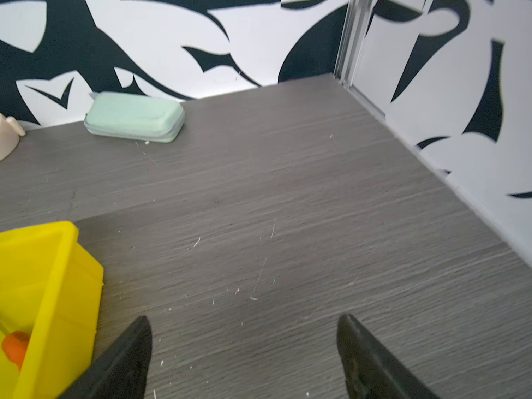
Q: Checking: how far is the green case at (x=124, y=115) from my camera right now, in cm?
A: about 38.4 centimetres
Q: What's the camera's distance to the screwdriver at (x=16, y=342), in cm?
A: about 21.0 centimetres
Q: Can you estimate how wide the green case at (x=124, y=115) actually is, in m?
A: about 0.072 metres
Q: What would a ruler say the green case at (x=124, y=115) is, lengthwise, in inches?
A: about 6.5 inches
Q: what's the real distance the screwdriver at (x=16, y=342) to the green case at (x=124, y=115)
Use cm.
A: about 29.4 centimetres
